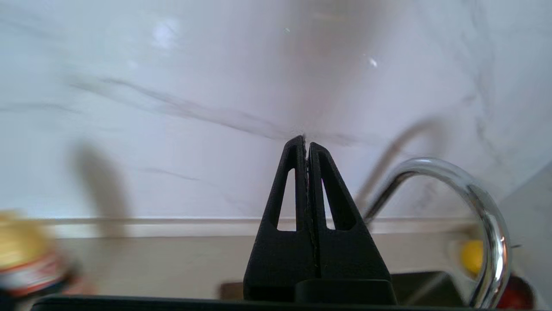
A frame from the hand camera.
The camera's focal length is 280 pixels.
Q: does the camera sit more than 0.2 meters from point (131, 91)
(1) No (2) Yes
A: (2) Yes
Q: does the camera sit more than 0.58 meters from point (474, 65)
(1) No (2) Yes
A: (1) No
Q: does the camera sit more than 0.2 meters from point (456, 83)
(1) Yes (2) No
A: (1) Yes
